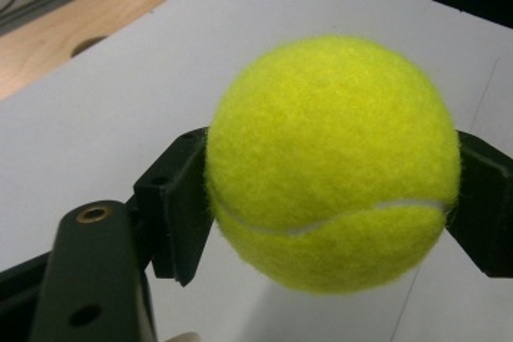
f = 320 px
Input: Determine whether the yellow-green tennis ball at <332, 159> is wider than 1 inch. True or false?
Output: true
